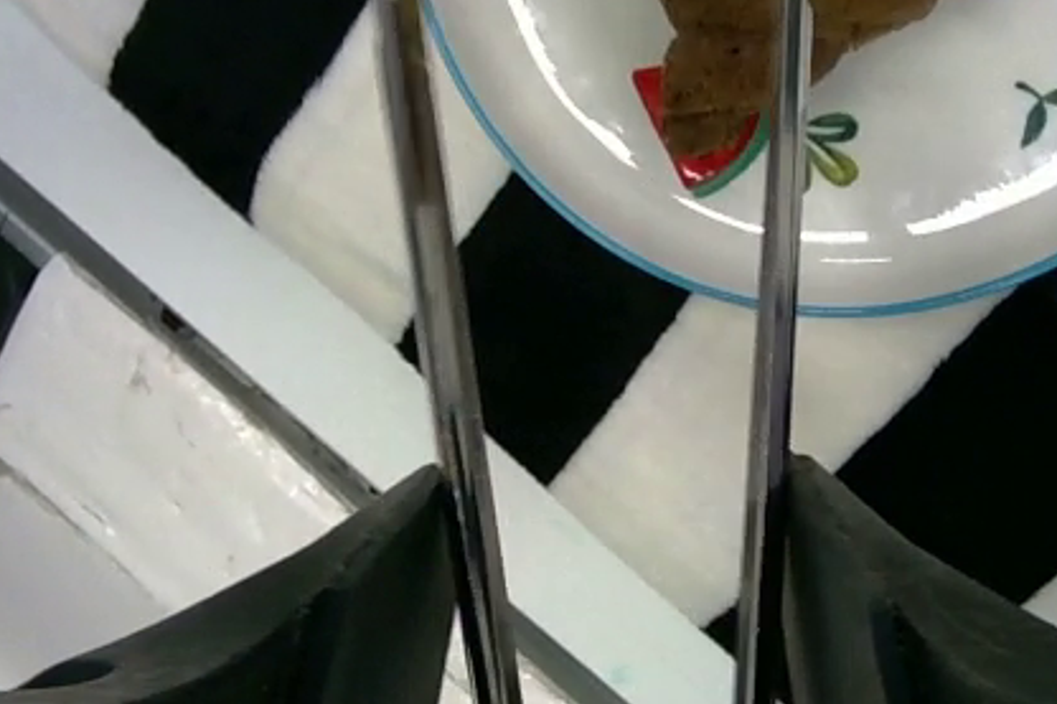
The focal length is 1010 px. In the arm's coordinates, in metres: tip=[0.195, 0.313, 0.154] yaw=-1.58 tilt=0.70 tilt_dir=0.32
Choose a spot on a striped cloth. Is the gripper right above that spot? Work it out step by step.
Striped cloth: pixel (1050, 433)
Going straight down, the gripper lands at: (752, 332)
Error right in the picture ≈ 0.073 m
Error up in the picture ≈ -0.024 m
Picture right, in the arm's axes = (cos(yaw), sin(yaw)) = (cos(-1.58), sin(-1.58)) = (-0.009, -1.000)
Picture up, in the arm's axes = (-sin(yaw), cos(yaw)) = (1.000, -0.009)
Move = error right × picture right + error up × picture up = 0.073 × (-0.009, -1.000) + (-0.024) × (1.000, -0.009) = (-0.025, -0.073) m
New position = tip + move = (0.195, 0.313) + (-0.025, -0.073) = (0.170, 0.240) m
Distance to move = √((-0.025)² + (-0.073)²) = 0.077 m
Lined up (within 0.02 m)? 0.077 ≥ 0.02, so no
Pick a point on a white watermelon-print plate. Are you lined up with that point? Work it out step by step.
White watermelon-print plate: pixel (999, 133)
Going straight down, the gripper lands at: (752, 332)
Error right in the picture ≈ 0.057 m
Error up in the picture ≈ 0.049 m
Picture right, in the arm's axes = (cos(yaw), sin(yaw)) = (cos(-1.58), sin(-1.58)) = (-0.009, -1.000)
Picture up, in the arm's axes = (-sin(yaw), cos(yaw)) = (1.000, -0.009)
Move = error right × picture right + error up × picture up = 0.057 × (-0.009, -1.000) + 0.049 × (1.000, -0.009) = (0.048, -0.057) m
New position = tip + move = (0.195, 0.313) + (0.048, -0.057) = (0.243, 0.256) m
Distance to move = √(0.048² + (-0.057)²) = 0.075 m
Lined up (within 0.02 m)? 0.075 ≥ 0.02, so no
